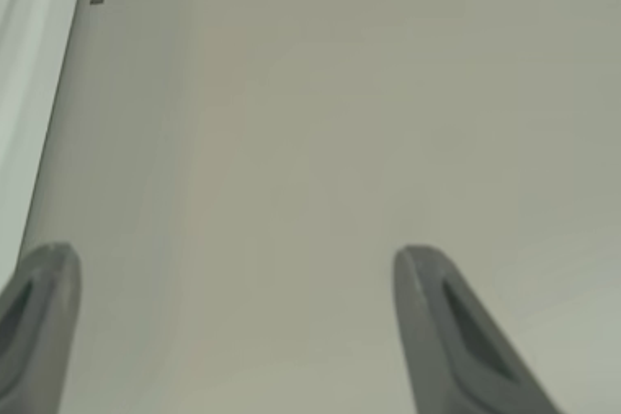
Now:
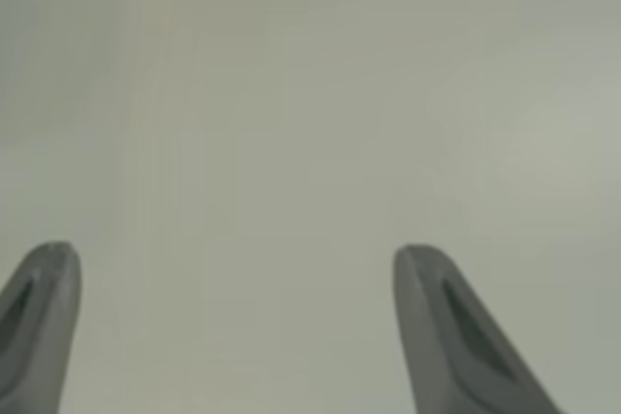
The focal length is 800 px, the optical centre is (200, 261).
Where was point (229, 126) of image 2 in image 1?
[273, 412]
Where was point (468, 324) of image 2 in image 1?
on the gripper
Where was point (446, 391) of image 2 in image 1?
on the gripper
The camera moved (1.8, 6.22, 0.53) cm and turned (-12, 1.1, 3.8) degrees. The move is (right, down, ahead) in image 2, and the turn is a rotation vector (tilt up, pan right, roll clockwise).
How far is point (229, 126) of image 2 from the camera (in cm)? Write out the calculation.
In image 1: (273, 412)
Lens distortion: small
With the camera's turn undone = (273, 412) rotated by (12, -1.1, -3.8) degrees = (261, 238)
Parallax in y = 238 - 126 = 112 px
Pixels from centre = 238 - 261 = -23 px
Depth = (focal length × move down - pixels from centre × move ahead) / parallax = (800 × 6.22 - (-23) × 0.53) / 112 = (4976 - (-12.19)) / 112 = 4988.19 / 112 = 44.5 cm
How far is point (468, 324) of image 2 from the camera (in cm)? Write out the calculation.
In image 1: it moves with the camera, so can't triangulate
Depth ≈ 9.9 cm
